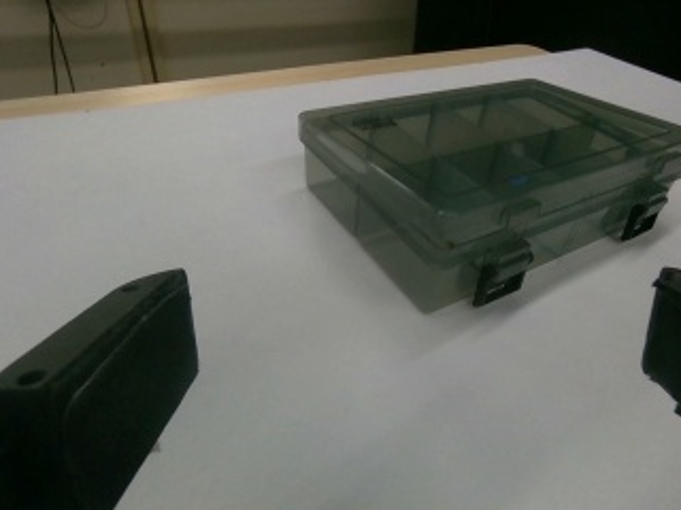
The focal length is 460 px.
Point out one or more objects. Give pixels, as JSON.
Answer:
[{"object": "box", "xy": [496, 181]}]

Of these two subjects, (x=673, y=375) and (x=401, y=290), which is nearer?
(x=673, y=375)

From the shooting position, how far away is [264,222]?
262mm

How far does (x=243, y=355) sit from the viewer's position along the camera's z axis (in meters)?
0.192

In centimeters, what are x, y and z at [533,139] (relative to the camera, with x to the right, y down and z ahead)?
(12.0, -7.2, 27.8)

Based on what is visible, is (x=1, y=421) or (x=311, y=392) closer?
(x=1, y=421)

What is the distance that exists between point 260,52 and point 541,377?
5.247 ft

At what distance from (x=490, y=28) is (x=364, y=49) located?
1.846 feet

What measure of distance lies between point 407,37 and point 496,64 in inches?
57.27

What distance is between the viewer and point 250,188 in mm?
287

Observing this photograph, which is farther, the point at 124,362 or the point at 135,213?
the point at 135,213

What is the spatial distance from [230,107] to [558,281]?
278mm

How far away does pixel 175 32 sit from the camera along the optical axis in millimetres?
1408

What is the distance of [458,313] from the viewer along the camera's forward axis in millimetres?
215

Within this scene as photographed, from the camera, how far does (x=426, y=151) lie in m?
0.247

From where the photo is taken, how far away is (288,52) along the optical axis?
5.288 ft

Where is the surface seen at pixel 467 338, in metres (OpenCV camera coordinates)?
(0.057, 0.038, 0.203)

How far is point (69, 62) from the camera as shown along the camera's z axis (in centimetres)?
129.0
